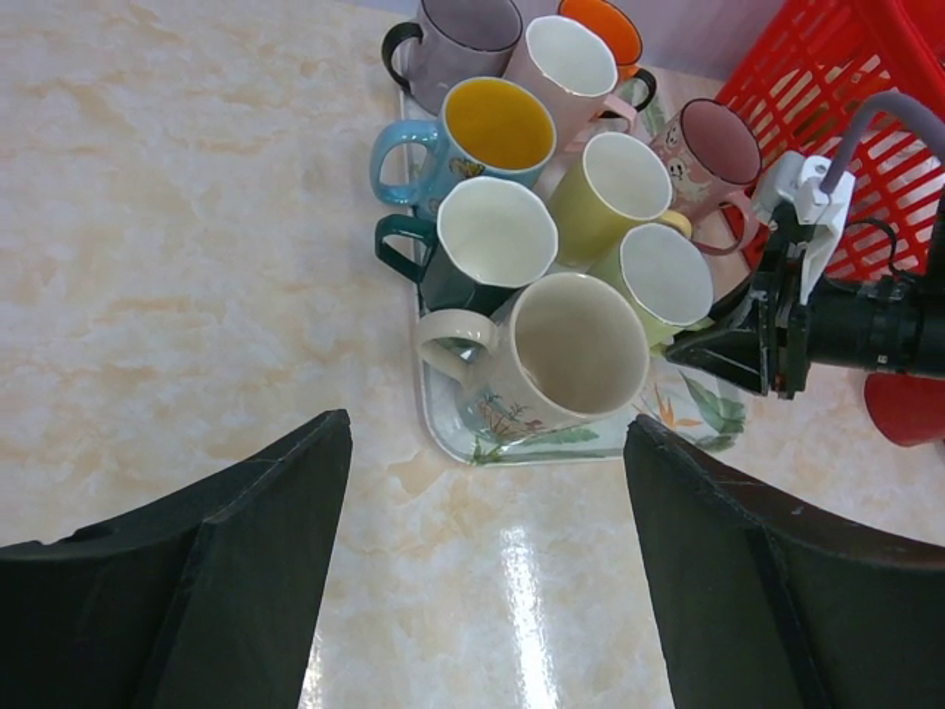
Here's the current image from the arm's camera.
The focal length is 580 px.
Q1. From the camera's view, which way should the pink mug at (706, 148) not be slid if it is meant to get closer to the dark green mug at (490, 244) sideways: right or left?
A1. right

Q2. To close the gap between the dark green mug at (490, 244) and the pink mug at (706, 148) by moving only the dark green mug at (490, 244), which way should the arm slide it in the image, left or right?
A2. right

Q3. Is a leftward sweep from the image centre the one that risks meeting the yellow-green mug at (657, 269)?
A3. no

